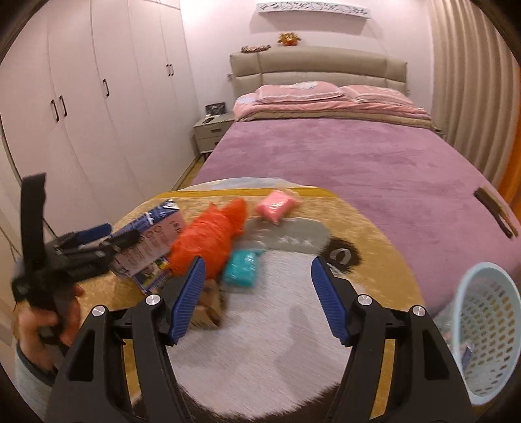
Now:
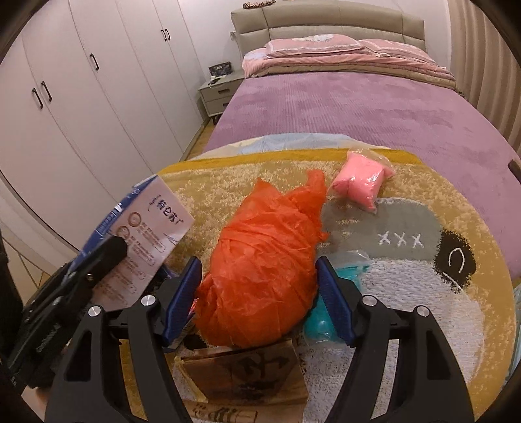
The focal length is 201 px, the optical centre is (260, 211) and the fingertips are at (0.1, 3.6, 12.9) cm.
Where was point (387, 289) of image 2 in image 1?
[278, 266]
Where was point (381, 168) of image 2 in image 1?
[287, 199]
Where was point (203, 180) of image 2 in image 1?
[184, 204]
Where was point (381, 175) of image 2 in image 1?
[287, 203]
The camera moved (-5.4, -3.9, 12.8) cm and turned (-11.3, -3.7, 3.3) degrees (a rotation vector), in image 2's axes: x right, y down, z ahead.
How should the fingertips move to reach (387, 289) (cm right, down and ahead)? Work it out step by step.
Same point in image 1: (278, 266)
Lens distortion: too large to triangulate
Estimated depth ~ 11.8 cm
Right of the camera ~ 9.3 cm
Down from the camera ~ 5.8 cm
From the fingertips = (right, down, depth) - fingertips = (9.3, 5.8, 11.8) - (0.1, 3.6, 12.9) = (9.2, 2.2, -1.1) cm
Between the fingers? no
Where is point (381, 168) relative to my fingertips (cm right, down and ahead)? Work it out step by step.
Same point in image 1: (287, 199)
Lens distortion: too large to triangulate
Estimated depth ~ 15.8 cm
Right of the camera ~ 11.2 cm
Down from the camera ~ -4.0 cm
From the fingertips = (right, down, depth) - fingertips = (11.2, -4.0, 15.8) - (0.1, 3.6, 12.9) = (11.1, -7.6, 2.9) cm
Between the fingers? no
